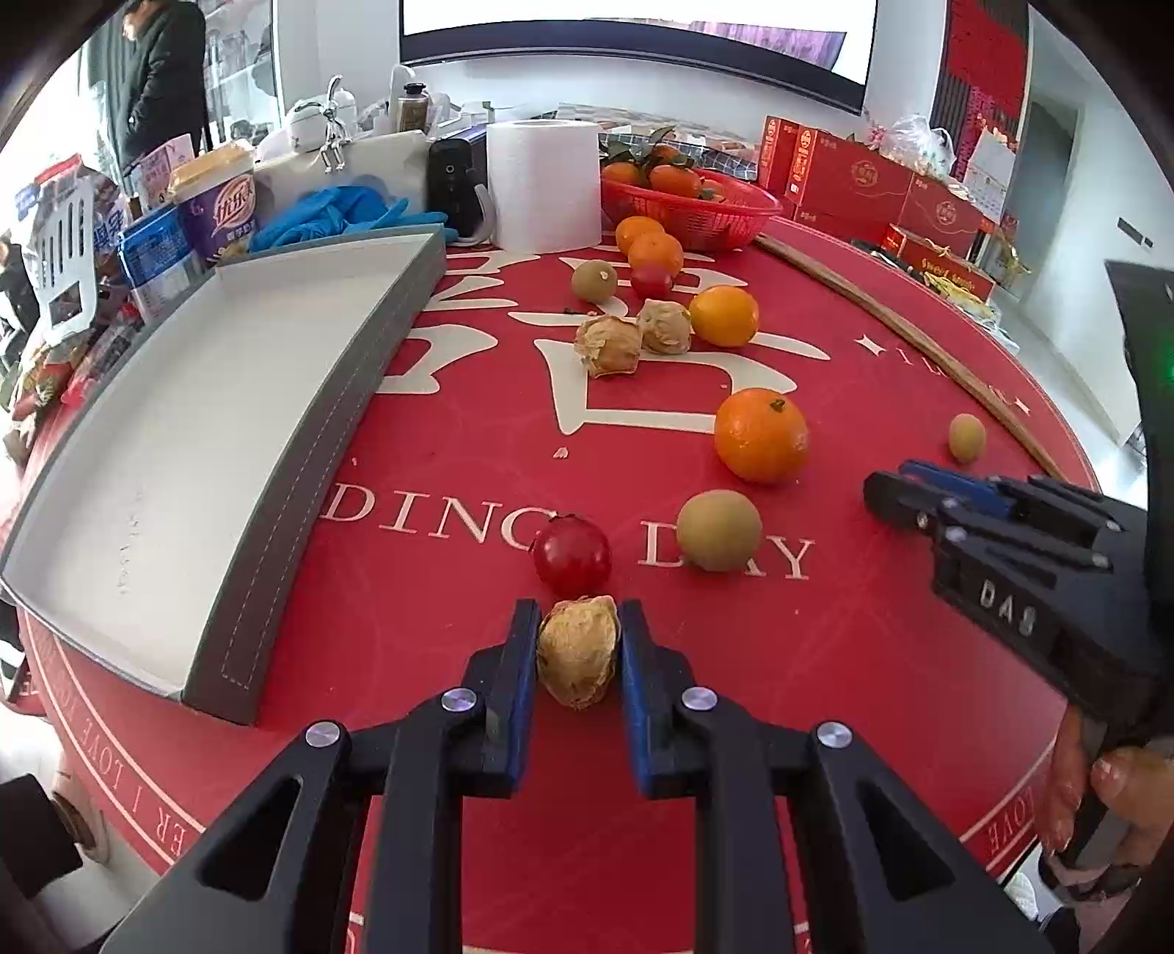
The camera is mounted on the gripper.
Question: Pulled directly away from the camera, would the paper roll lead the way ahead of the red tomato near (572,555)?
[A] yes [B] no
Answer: [A] yes

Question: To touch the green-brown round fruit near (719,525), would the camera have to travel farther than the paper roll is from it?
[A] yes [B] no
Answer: [B] no

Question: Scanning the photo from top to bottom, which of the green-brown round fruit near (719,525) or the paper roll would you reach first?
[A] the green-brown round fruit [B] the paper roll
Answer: [B] the paper roll

